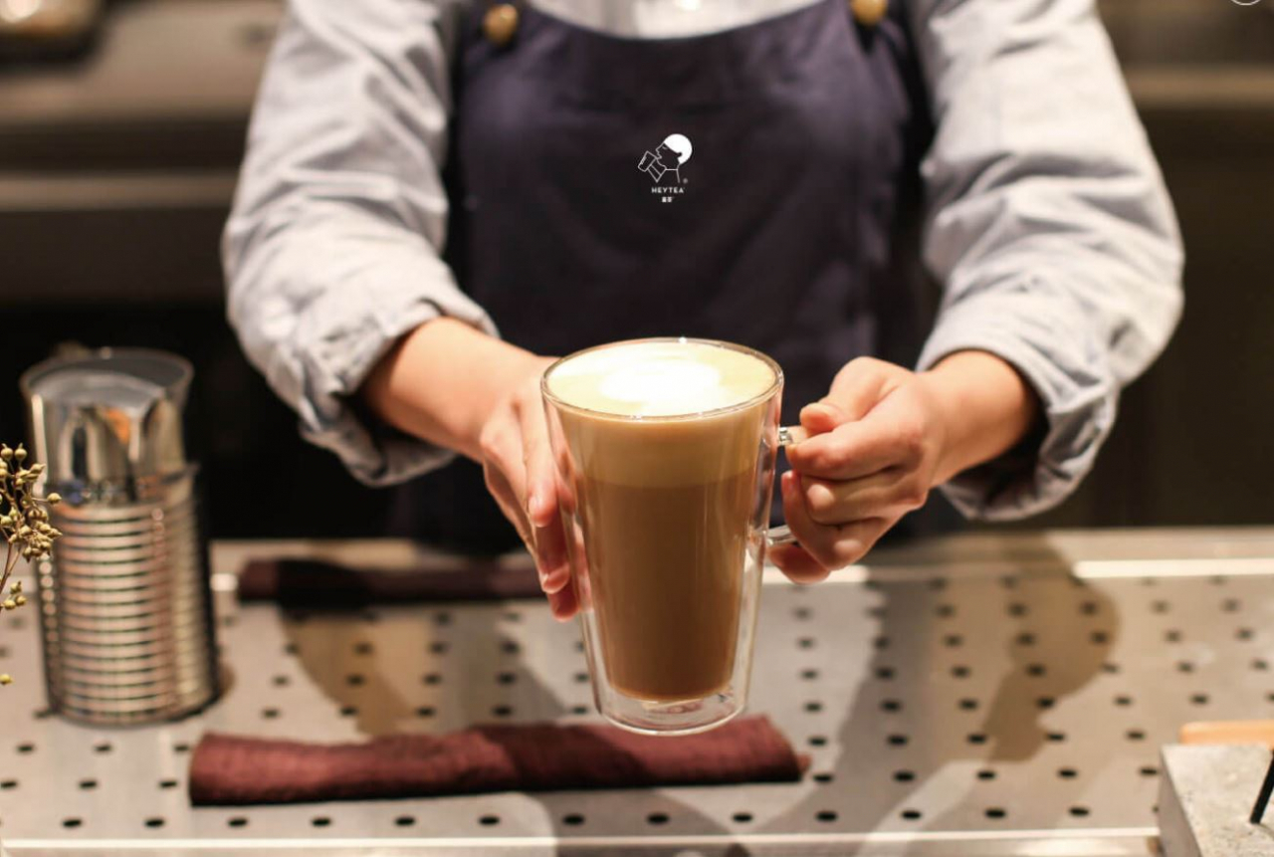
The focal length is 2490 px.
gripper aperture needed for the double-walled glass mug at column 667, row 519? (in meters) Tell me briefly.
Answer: My estimate is 0.083m.
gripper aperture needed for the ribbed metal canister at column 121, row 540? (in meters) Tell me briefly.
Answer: My estimate is 0.072m.
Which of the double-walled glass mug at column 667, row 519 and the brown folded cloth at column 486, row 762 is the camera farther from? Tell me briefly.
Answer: The brown folded cloth lies farther out.
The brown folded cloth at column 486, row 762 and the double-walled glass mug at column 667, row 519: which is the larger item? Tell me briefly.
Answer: Larger one: the brown folded cloth.
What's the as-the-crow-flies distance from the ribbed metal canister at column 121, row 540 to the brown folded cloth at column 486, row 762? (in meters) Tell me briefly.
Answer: ~0.187m
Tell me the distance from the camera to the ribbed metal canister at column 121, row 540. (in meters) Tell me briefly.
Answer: Its depth is about 1.081m.
